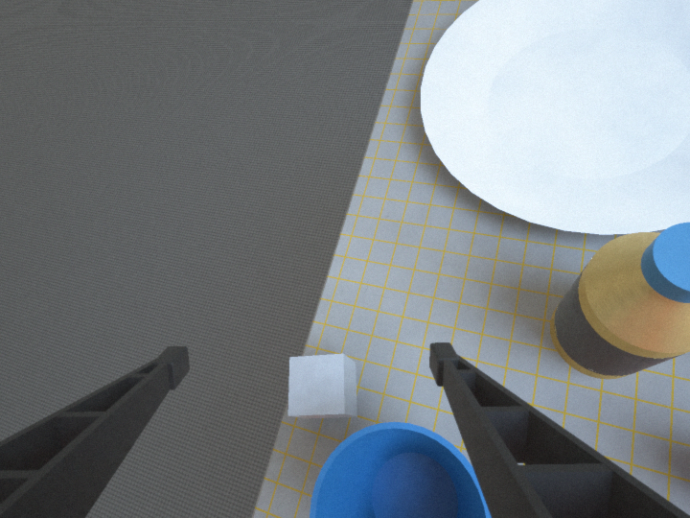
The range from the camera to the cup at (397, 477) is 280 mm.
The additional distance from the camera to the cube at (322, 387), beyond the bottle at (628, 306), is 87 mm.
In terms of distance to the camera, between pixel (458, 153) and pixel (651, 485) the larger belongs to pixel (458, 153).
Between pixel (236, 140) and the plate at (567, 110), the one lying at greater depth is pixel (236, 140).
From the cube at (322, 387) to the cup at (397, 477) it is 76 mm.
